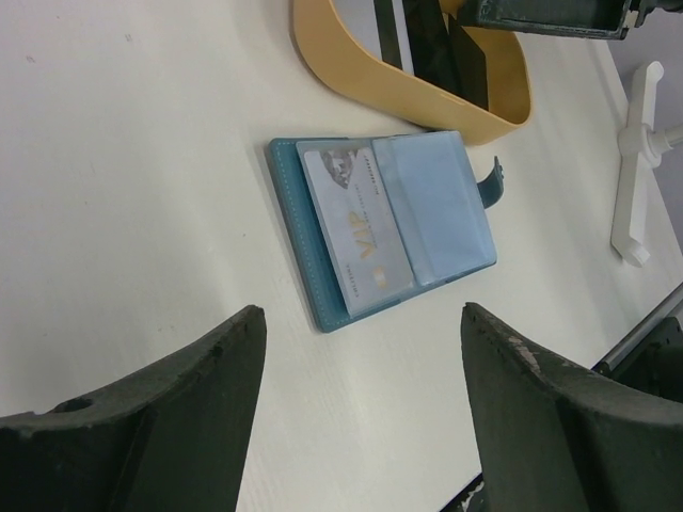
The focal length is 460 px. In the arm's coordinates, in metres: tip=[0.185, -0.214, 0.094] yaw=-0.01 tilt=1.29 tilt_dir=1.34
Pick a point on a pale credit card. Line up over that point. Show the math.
Pale credit card: at (365, 245)
Spot straight below the gripper: (250, 346)
Error right in the picture ~ 0.058 m
Error up in the picture ~ 0.060 m
Picture right, in the arm's axes = (cos(yaw), sin(yaw)) = (cos(-0.01), sin(-0.01)) = (1.000, -0.010)
Picture up, in the arm's axes = (-sin(yaw), cos(yaw)) = (0.010, 1.000)
Move = error right * picture right + error up * picture up = 0.058 * (1.000, -0.010) + 0.060 * (0.010, 1.000) = (0.059, 0.059) m
Target = tip + move = (0.185, -0.214) + (0.059, 0.059) = (0.244, -0.155) m
Distance to move = sqrt(0.059**2 + 0.059**2) = 0.083 m
Lined up before the move (within 0.02 m)? 0.083 >= 0.02, so no
